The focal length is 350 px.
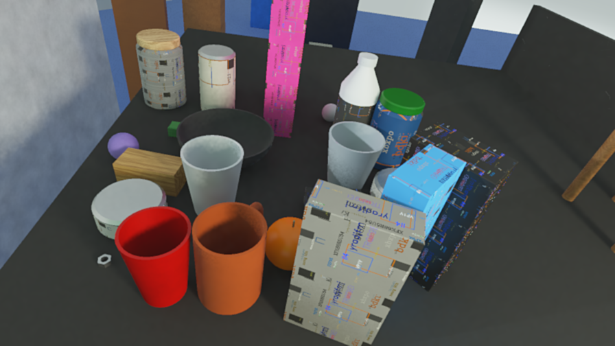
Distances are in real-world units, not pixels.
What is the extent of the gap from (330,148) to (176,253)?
0.285 meters

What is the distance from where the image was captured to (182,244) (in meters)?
0.325

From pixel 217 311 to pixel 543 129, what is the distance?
87.1cm

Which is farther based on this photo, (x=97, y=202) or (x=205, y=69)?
(x=205, y=69)

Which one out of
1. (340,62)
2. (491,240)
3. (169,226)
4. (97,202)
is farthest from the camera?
(340,62)

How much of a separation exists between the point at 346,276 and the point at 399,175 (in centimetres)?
9.9

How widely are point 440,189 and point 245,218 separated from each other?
20.2 centimetres

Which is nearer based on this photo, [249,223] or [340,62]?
[249,223]

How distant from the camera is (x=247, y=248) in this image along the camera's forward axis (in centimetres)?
40.8

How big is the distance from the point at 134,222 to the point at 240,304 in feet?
0.452

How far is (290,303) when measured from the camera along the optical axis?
0.359 meters

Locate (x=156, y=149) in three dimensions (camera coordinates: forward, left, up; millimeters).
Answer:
(582, 251, 39)

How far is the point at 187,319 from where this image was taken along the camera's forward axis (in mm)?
367

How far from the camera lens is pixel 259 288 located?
1.288ft

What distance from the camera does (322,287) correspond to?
0.326 meters

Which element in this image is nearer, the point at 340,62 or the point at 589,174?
the point at 589,174

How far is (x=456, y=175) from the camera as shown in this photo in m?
0.330

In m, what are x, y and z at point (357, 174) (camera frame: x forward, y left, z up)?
(0.533, -0.076, -0.003)

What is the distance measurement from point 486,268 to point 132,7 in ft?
6.089

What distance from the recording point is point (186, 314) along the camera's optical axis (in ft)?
1.219

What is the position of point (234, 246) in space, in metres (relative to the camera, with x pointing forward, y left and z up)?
(0.412, 0.086, -0.086)

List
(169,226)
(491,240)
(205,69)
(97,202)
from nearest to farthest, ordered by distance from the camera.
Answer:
(169,226) < (97,202) < (491,240) < (205,69)

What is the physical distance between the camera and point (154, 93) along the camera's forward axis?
0.649 meters
